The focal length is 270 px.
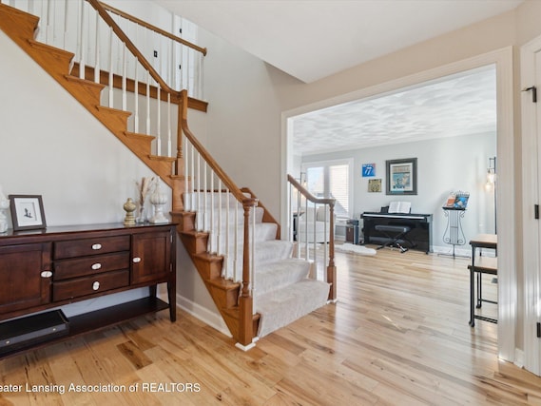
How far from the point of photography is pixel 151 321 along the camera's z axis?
2450 millimetres

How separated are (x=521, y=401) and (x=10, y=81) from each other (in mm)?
4049

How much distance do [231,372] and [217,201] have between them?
7.00 feet

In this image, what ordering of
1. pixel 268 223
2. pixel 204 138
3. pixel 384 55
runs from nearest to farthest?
1. pixel 384 55
2. pixel 268 223
3. pixel 204 138

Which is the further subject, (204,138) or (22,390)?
(204,138)

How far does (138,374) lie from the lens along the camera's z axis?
5.61 ft

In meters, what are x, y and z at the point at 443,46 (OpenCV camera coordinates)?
(1.44, -1.31, 2.30)

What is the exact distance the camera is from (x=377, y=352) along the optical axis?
2.06 m

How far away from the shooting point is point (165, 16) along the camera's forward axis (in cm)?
440

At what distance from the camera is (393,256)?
542 cm

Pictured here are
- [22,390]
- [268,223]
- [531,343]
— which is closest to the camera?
[22,390]

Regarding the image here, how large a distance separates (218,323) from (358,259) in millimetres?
3509

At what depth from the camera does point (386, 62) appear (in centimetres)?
260

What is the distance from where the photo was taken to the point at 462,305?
2960 mm

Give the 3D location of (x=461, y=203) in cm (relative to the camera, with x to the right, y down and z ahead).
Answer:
(386, 2, 560)

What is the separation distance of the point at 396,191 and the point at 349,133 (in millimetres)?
1979

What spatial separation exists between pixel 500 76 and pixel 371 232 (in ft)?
16.2

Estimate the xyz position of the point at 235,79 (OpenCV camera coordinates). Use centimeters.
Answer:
(-53, -183, 394)

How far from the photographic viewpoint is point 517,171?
195cm

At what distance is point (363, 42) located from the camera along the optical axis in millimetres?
2381

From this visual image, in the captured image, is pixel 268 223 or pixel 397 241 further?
pixel 397 241

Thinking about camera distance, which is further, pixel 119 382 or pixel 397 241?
pixel 397 241

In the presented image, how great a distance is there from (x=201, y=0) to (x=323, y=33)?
3.33ft
